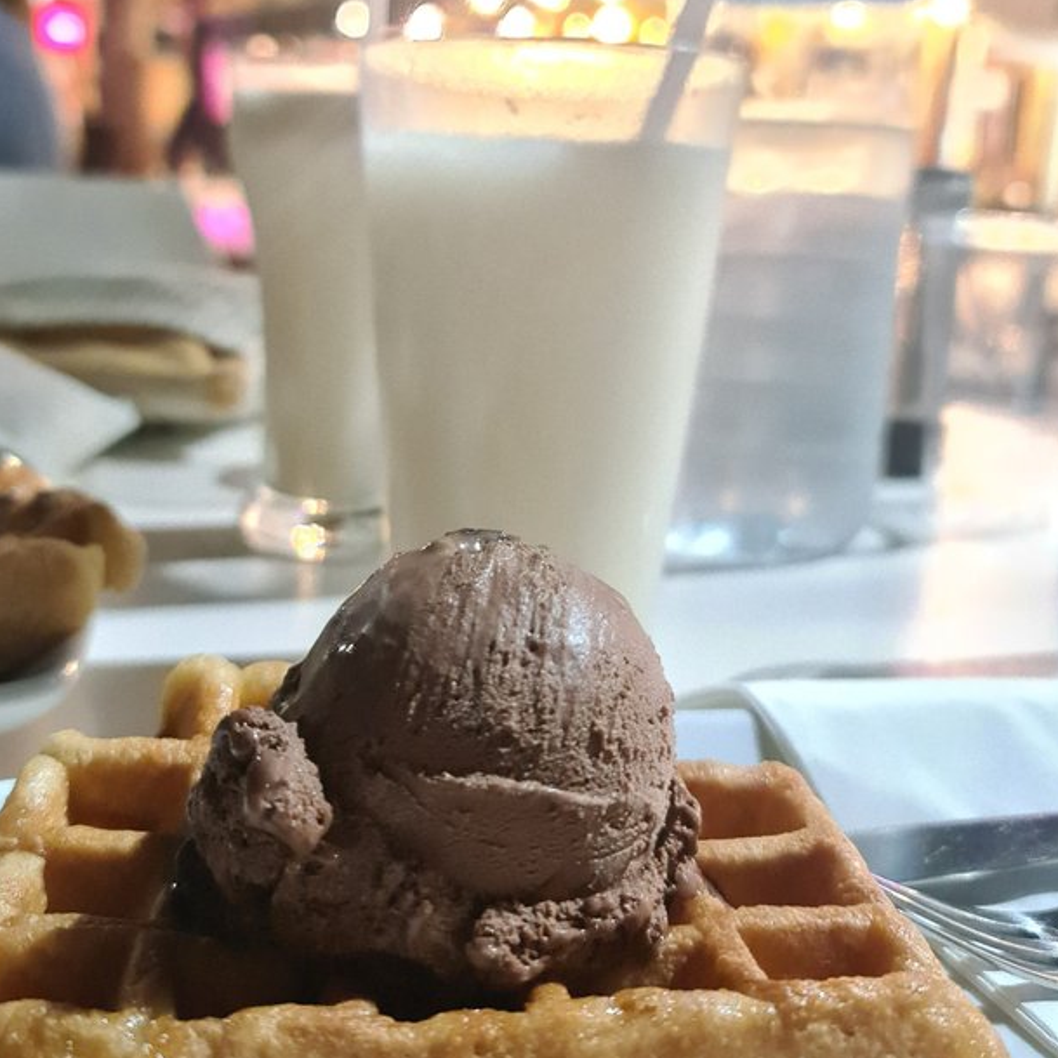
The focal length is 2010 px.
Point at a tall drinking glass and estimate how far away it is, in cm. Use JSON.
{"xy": [539, 290], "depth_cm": 43.0}
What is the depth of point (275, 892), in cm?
29.7
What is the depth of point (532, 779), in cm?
30.3
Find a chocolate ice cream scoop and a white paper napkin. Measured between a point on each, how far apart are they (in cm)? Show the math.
Chocolate ice cream scoop: pixel (471, 773), depth ≈ 30.1 cm
White paper napkin: pixel (40, 409), depth ≈ 61.7 cm
Gap across the image ≈ 14.4 cm
Depth gap = 61.7 − 30.1 = 31.6 cm
Distance = √(gap across the image² + depth gap²) = √(14.4² + 31.6²) = 34.7 cm
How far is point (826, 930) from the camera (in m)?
0.312
